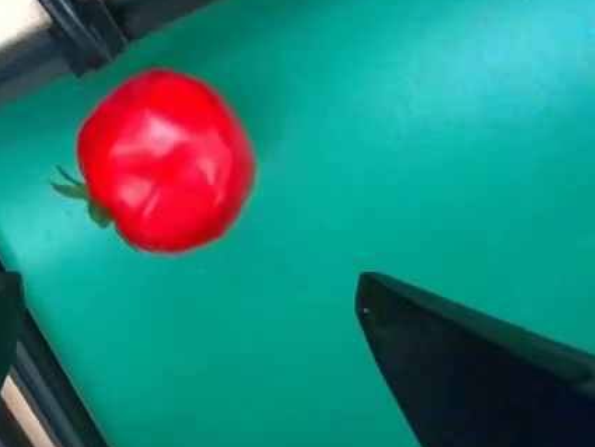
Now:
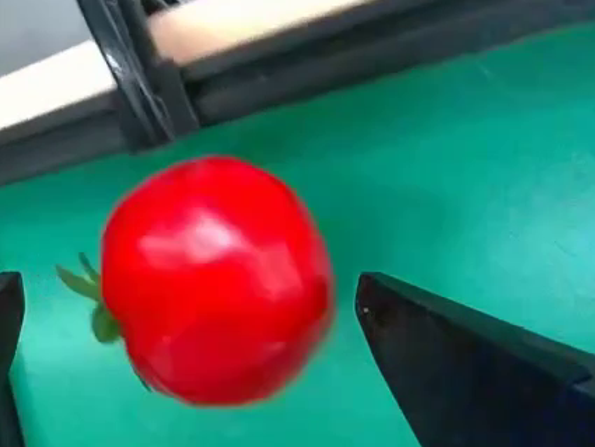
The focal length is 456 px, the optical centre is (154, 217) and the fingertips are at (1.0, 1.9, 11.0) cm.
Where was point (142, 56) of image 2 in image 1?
out of view
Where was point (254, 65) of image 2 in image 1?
out of view
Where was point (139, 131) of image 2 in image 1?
[81, 58]
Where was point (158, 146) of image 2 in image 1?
[100, 68]
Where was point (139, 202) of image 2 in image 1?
[100, 120]
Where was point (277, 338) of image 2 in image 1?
[221, 196]
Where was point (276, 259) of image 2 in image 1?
[211, 143]
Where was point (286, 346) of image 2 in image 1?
[227, 200]
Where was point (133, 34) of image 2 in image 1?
out of view
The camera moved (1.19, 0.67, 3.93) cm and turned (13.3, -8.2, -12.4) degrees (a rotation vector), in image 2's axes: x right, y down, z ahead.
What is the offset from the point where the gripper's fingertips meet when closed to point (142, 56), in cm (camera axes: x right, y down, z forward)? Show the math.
In image 1: out of view, so can't triangulate
Depth by eye ≈ 14.5 cm
Right of the camera = (x - centre x) * depth / focal length = (142 - 154) * 14.5 / 456 = -0.4 cm
Down from the camera = (y - centre y) * depth / focal length = (56 - 217) * 14.5 / 456 = -5.1 cm
Offset = (right, down, depth) - fingertips = (-0.4, -5.1, 14.5) - (1.0, 1.9, 11.0) = (-1.4, -7.0, 3.5) cm
Would closing now pinch that exact spot? no
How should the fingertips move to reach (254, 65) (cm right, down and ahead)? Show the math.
In image 1: out of view, so can't triangulate
Depth by eye ≈ 14.3 cm
Right of the camera = (x - centre x) * depth / focal length = (254 - 154) * 14.3 / 456 = 3.1 cm
Down from the camera = (y - centre y) * depth / focal length = (65 - 217) * 14.3 / 456 = -4.8 cm
Offset = (right, down, depth) - fingertips = (3.1, -4.8, 14.3) - (1.0, 1.9, 11.0) = (2.1, -6.7, 3.3) cm
Would closing now pinch that exact spot? no
